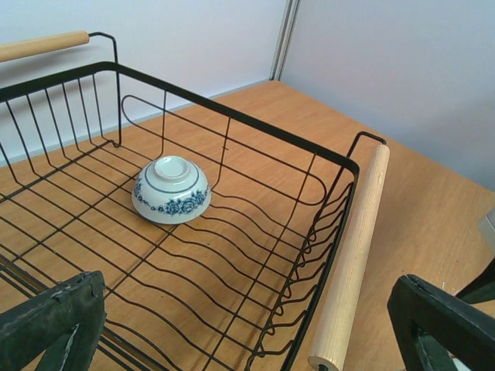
(1) Relative to my fingertips, how far to the side is the blue-and-white patterned bowl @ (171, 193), in mm?
Solution: left by 108
(2) 120 mm forward along the gripper axis — would that still leave it short of the dish rack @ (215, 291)?
Solution: yes
(3) In which lateral direction, left or right, does the dish rack sit relative to the gripper?
Solution: left
(4) left/right + up/down from the gripper's centerline to the wooden handle @ (330, 342)
In mm, please.
Solution: right by 46 and down by 79
(5) Along the gripper's pointing direction, how far is the fingertip plane from the wooden handle @ (330, 342), in mm?
Solution: 40
(6) To get the dish rack straight ahead of the gripper, up or down in its camera view?
Solution: down
